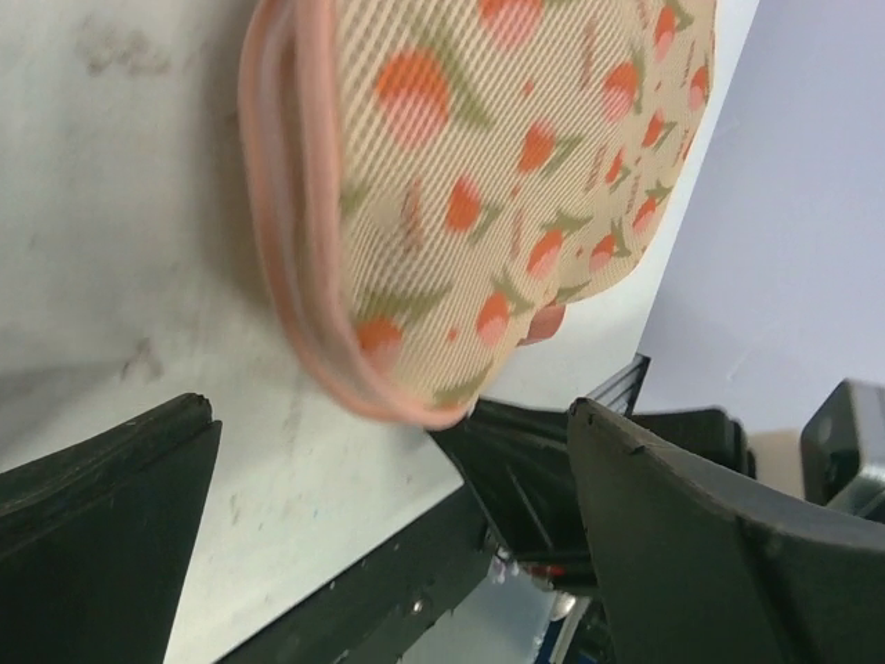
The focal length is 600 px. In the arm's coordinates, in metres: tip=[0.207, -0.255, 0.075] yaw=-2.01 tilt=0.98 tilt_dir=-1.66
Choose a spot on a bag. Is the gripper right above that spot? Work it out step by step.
Bag: pixel (466, 127)
Going straight down, the gripper lands at: (218, 323)
Offset right in the picture ~ 0.054 m
Offset up in the picture ~ 0.054 m
Picture right, in the arm's axes = (cos(yaw), sin(yaw)) = (cos(-2.01), sin(-2.01)) = (-0.425, -0.905)
Picture up, in the arm's axes = (-sin(yaw), cos(yaw)) = (0.905, -0.425)
Move = offset right * picture right + offset up * picture up = 0.054 * (-0.425, -0.905) + 0.054 * (0.905, -0.425) = (0.026, -0.072) m
Goal = tip + move = (0.207, -0.255) + (0.026, -0.072) = (0.233, -0.327) m
Length of the move = sqrt(0.026**2 + (-0.072)**2) = 0.077 m
Lined up (within 0.02 m)? 0.077 >= 0.02, so no
